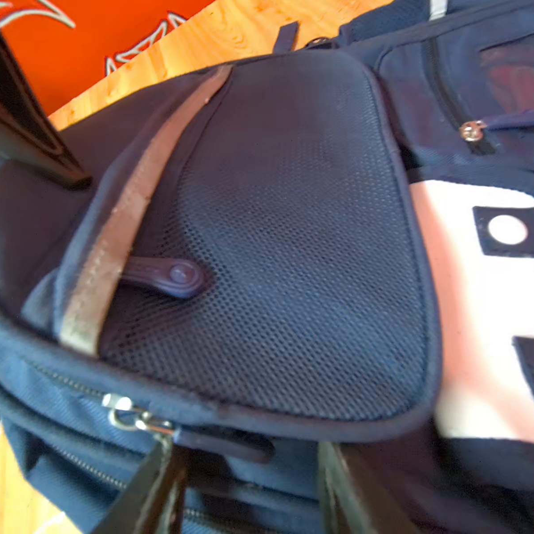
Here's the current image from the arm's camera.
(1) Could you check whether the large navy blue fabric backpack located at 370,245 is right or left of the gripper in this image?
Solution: right
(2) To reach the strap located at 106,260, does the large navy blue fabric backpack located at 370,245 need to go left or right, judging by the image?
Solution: left
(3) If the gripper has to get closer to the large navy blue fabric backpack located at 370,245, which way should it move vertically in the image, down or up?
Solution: up
